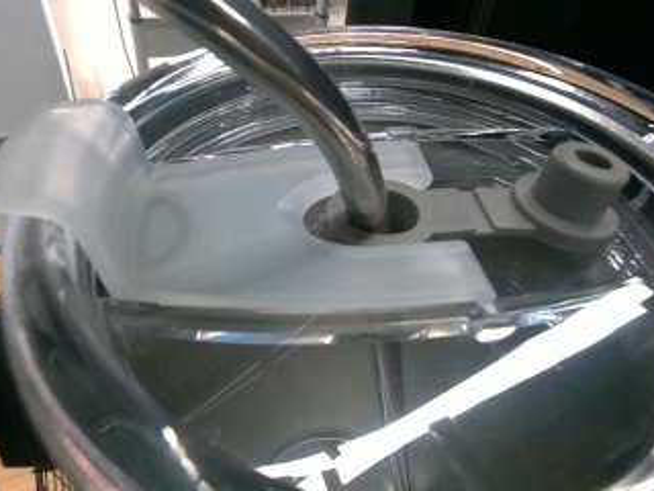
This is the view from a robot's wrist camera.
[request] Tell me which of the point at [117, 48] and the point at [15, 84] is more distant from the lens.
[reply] The point at [117, 48] is further away.
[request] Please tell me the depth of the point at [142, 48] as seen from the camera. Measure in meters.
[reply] About 1.55 metres.
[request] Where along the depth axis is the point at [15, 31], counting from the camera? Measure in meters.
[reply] The point at [15, 31] sits about 1.27 metres away.
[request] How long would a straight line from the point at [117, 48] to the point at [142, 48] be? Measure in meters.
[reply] I get 0.28 metres.
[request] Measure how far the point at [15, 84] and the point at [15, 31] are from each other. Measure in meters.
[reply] They're about 0.16 metres apart.
